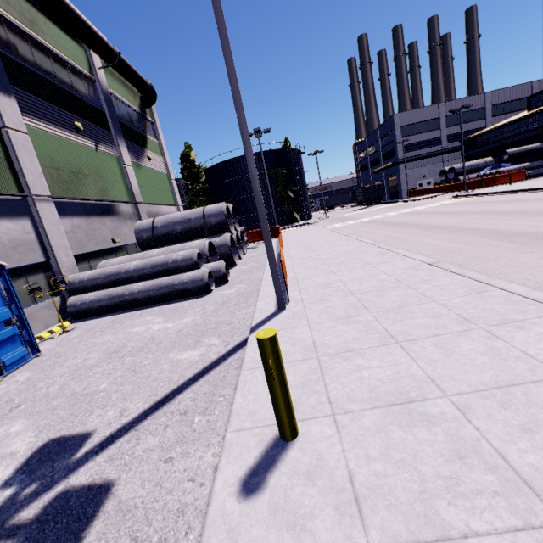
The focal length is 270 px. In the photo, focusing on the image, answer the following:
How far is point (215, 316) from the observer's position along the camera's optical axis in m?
7.79

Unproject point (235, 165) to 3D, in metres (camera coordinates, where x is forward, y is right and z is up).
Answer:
(43.16, -5.73, 16.93)

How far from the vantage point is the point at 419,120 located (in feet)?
162

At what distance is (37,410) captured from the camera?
189 inches

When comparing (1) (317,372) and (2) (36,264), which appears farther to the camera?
(2) (36,264)

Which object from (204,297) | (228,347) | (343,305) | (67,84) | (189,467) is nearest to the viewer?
(189,467)

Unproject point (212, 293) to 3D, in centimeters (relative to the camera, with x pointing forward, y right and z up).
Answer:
(1041, -226, -86)

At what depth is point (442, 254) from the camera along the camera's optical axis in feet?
31.1

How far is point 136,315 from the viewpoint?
9.75 metres

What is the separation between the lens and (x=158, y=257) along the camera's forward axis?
11094mm

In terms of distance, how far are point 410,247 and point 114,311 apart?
489 inches

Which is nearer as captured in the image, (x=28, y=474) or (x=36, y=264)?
(x=28, y=474)

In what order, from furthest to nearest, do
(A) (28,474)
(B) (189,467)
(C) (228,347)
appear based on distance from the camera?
(C) (228,347), (A) (28,474), (B) (189,467)

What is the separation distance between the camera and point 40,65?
1276 centimetres

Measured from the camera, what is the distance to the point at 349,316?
5.52 meters

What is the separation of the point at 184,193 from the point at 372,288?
4165cm

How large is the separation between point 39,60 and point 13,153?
6147mm

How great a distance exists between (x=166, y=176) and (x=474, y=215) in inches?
951

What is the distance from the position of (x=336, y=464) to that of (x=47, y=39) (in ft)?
68.1

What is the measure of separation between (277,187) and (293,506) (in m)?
44.8

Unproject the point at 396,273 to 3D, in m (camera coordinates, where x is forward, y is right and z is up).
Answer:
(7.56, 3.49, -0.06)

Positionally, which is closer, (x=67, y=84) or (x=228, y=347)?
(x=228, y=347)

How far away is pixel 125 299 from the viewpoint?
414 inches
